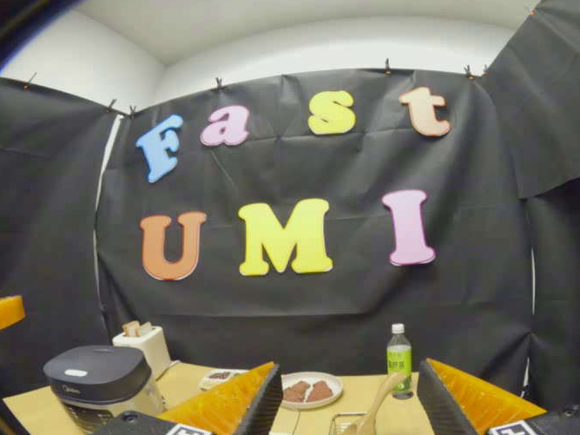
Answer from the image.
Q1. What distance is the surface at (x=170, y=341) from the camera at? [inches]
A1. 39.5 in.

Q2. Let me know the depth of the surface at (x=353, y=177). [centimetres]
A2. 106.5 cm.

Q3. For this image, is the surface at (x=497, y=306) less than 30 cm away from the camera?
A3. nope

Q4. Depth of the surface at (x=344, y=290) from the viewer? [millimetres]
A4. Roughly 980 mm.

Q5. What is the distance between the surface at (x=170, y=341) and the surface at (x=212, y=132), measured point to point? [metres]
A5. About 1.037 m.

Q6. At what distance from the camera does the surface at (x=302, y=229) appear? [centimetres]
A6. Estimated at 106.8 cm.

